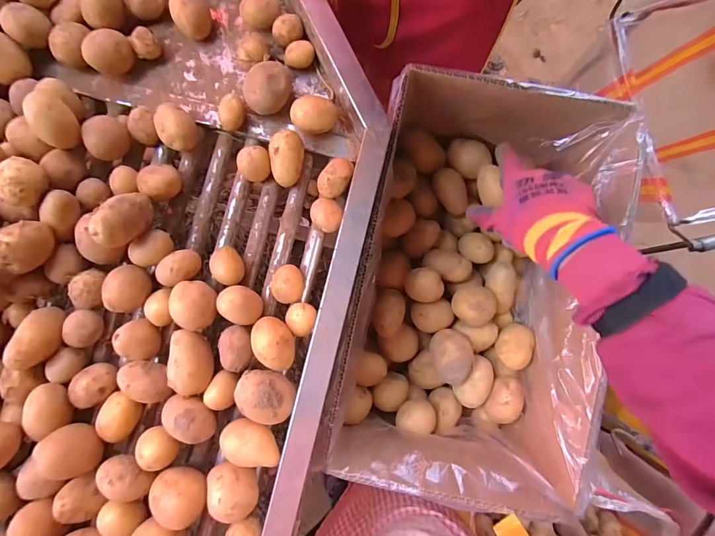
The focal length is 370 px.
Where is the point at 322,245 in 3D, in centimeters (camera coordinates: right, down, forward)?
(-3.8, -2.5, 40.7)

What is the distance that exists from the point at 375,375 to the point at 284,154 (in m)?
0.281

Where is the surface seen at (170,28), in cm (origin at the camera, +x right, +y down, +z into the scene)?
(-21.0, -26.9, 42.0)

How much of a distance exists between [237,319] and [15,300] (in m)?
0.212

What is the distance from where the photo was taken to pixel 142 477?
344mm

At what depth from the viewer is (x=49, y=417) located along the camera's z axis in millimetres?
342

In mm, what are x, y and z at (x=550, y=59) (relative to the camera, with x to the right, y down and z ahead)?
(596, -642, 1153)

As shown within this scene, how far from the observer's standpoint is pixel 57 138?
0.361m

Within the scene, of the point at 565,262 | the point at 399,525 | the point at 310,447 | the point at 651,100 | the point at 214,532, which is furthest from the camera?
the point at 651,100

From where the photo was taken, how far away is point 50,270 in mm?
367

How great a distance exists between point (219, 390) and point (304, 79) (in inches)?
13.34

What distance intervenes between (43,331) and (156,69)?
0.962 feet

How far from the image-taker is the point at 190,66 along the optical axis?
41.2 centimetres

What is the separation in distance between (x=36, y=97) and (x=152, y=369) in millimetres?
274

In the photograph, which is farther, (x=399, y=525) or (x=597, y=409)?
(x=399, y=525)

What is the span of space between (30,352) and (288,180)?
28.5cm

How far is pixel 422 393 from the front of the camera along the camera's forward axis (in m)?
0.513

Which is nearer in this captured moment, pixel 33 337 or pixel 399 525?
pixel 33 337

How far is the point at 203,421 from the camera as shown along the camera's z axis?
0.344 metres

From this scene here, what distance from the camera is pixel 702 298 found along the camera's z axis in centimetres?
25.3

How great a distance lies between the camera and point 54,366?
0.359 metres

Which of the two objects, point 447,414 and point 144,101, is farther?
point 447,414

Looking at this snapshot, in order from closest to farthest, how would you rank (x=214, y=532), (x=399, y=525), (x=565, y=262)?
(x=565, y=262)
(x=214, y=532)
(x=399, y=525)
